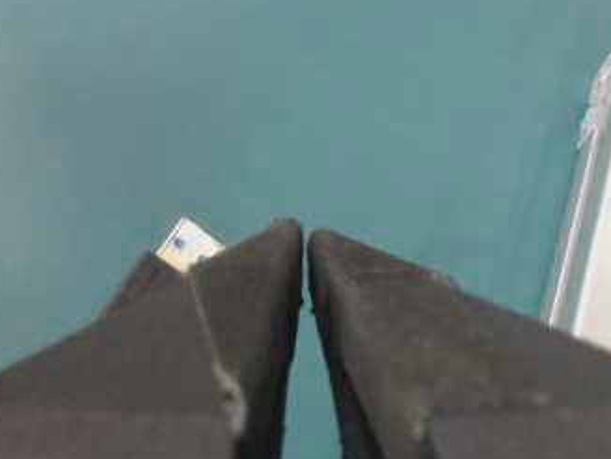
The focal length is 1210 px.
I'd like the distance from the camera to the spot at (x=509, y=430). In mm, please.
approx. 75 mm
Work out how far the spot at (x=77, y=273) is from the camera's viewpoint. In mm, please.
approx. 254 mm
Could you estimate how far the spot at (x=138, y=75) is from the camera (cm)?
approx. 29.1 cm
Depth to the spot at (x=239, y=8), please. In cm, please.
approx. 31.2 cm
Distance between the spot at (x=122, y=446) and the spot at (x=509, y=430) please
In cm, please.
approx. 2.4 cm
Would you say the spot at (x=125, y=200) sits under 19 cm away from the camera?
no
